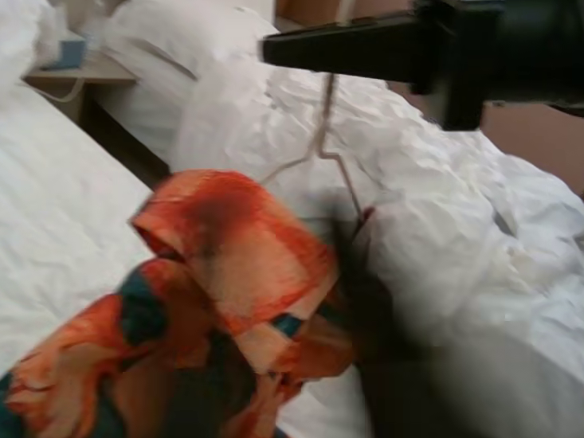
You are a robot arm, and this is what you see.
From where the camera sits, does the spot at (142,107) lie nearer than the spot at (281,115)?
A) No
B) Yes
A
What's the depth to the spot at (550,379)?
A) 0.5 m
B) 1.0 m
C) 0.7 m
B
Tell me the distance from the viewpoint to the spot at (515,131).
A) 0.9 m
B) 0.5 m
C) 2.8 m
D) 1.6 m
C
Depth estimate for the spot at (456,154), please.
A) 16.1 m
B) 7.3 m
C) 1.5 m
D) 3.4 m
C
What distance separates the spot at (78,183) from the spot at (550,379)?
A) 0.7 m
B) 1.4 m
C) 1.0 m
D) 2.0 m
C
